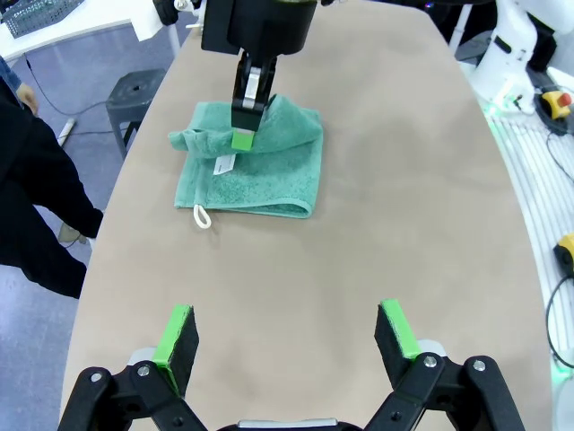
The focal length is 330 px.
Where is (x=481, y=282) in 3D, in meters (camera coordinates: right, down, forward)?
(0.240, 0.076, 0.348)

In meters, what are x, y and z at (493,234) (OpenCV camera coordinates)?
(0.282, 0.019, 0.381)

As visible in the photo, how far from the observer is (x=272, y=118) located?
0.401 meters

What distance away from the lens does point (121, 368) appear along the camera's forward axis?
0.974ft

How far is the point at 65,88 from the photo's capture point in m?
1.947

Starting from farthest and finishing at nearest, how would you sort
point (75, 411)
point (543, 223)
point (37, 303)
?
1. point (37, 303)
2. point (543, 223)
3. point (75, 411)

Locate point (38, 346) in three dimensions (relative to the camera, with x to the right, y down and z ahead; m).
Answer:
(-1.123, 0.566, 1.086)

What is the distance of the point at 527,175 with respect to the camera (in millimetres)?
616

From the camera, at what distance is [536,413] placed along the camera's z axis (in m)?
0.258

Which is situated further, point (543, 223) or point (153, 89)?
point (153, 89)

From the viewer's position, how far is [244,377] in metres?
0.300

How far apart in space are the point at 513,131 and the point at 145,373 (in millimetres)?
922

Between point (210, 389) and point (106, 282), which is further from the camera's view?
point (106, 282)

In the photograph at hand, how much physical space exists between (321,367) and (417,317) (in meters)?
0.120

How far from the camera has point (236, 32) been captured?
0.228 metres

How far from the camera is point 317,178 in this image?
40.6 cm

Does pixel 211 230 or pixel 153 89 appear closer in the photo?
pixel 211 230

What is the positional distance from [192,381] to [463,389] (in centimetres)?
28.1

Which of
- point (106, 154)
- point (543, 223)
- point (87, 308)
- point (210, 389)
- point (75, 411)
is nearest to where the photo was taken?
point (75, 411)

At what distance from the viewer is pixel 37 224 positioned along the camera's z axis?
0.715 m

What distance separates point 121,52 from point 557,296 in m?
2.927

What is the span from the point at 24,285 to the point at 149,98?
1.104m
